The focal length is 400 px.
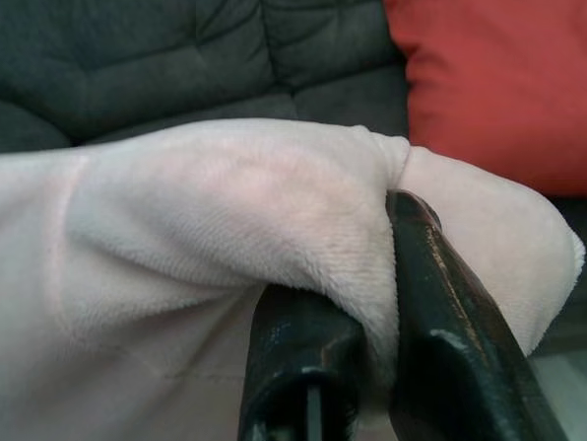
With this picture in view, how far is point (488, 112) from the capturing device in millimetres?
451

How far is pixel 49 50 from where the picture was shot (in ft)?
2.41

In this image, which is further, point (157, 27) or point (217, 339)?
point (157, 27)

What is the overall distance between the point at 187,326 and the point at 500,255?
69mm

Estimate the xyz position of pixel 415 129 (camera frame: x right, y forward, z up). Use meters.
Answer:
(0.164, 0.537, 0.123)

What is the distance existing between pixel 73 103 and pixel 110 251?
845 millimetres

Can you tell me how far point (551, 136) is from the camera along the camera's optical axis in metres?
0.43

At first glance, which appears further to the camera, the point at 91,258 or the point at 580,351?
the point at 580,351

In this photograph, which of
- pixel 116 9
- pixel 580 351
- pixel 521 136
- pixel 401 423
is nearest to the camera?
pixel 401 423

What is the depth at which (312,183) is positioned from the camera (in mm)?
61

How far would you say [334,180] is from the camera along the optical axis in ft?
0.20

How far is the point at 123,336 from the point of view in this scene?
0.08 m

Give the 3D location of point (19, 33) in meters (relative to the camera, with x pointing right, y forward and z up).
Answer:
(-0.507, 0.720, 0.346)

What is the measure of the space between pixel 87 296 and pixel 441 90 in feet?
1.70

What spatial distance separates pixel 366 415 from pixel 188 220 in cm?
4.3

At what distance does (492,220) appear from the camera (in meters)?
0.09

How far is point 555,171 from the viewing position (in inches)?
17.12

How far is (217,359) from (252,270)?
0.04 metres

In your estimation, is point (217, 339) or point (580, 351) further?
point (580, 351)

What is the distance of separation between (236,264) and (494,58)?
0.56m

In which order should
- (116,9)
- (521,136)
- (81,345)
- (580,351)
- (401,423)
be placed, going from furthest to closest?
(580,351), (116,9), (521,136), (81,345), (401,423)

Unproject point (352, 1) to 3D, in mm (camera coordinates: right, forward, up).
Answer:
(112, 753, 421)

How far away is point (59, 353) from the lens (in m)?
0.09
